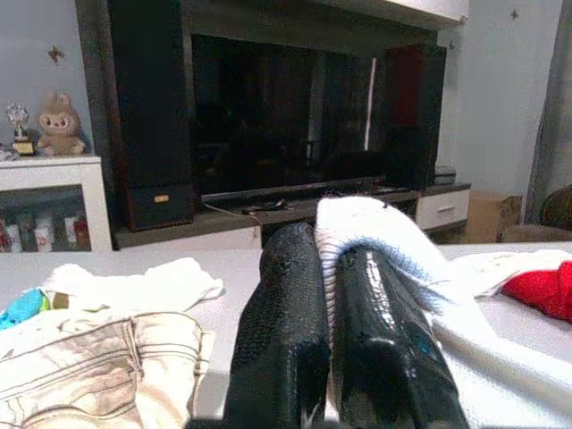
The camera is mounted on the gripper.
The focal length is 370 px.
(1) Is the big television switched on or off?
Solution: The television looks switched off, as its screen is dark.
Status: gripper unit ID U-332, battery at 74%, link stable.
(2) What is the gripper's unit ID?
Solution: The gripper's unit ID is U-332.
(3) Tell me the distance from the camera to the surface at 62,357. Report lengths in inches.
Solution: Around 13.3 inches
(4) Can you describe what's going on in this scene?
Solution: Several pieces of clothing, including beige, white and red ones, are spread on a pale surface, with a dark gripper holding a white cloth in the middle. Behind them is a large dark television between tall speakers, and a plush toy with long ears sits beside a small trophy on a white cabinet to the left.
(5) Taking the white ribbed cloth garment seen at 381,238 as the closer one, how much farther is the surface at 115,321 (inches)?
Solution: Around 9.6 inches
(6) Distance of the surface at 174,374 from the lens (inches)?
Solution: Around 11.6 inches
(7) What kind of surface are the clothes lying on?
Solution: The clothes are lying on a flat, pale surface.
